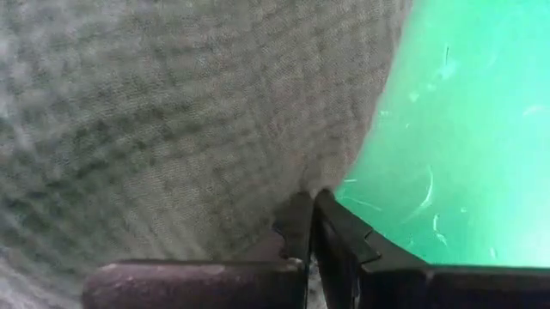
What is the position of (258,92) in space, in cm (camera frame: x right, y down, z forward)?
(-0.6, -2.1, 9.1)

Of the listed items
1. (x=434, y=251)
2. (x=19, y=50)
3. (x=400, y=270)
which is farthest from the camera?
(x=434, y=251)

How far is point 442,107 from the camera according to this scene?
106 millimetres

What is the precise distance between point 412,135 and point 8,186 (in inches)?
5.23

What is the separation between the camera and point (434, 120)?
0.106 metres

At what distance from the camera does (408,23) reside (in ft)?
0.349

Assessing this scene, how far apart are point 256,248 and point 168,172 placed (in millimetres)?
43

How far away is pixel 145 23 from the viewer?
7.8 cm

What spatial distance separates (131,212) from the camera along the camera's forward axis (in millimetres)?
91

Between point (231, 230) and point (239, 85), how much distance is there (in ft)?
0.169

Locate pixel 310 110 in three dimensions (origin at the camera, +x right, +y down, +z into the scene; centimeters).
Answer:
(1.2, -1.6, 9.7)

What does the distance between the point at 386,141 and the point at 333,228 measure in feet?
0.163

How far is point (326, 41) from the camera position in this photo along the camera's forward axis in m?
0.092

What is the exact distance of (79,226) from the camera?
3.48 inches

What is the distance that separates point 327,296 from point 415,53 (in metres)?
0.094

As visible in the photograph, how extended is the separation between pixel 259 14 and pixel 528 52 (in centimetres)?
10.2

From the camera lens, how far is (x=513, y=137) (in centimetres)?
10.3

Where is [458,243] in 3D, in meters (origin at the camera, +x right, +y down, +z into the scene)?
(0.067, 0.032, 0.103)

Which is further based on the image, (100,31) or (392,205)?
(392,205)

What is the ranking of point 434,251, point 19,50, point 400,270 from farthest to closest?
point 434,251 → point 19,50 → point 400,270

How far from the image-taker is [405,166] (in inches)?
4.19

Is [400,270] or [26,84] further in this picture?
[26,84]
